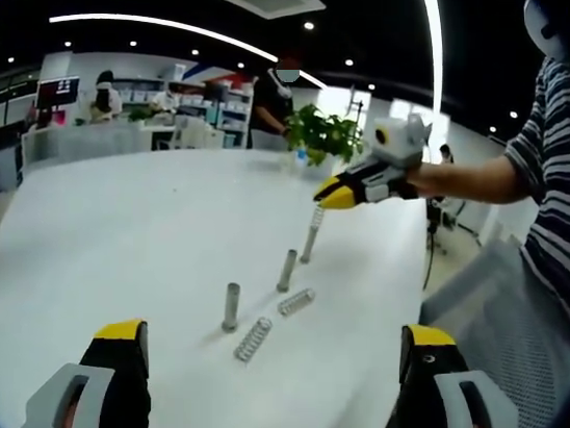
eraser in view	False
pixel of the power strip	Not in frame
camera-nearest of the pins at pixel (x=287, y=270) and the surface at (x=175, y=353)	The surface at (x=175, y=353)
